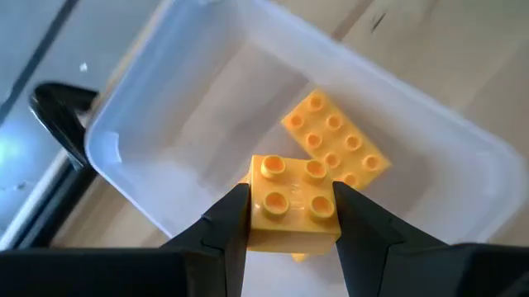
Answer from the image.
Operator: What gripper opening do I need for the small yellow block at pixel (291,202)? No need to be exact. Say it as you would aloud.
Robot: Three centimetres
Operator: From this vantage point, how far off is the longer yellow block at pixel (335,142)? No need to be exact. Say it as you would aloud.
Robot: Sixteen centimetres
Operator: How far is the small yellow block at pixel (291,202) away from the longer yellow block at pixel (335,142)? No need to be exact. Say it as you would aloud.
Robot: Eight centimetres
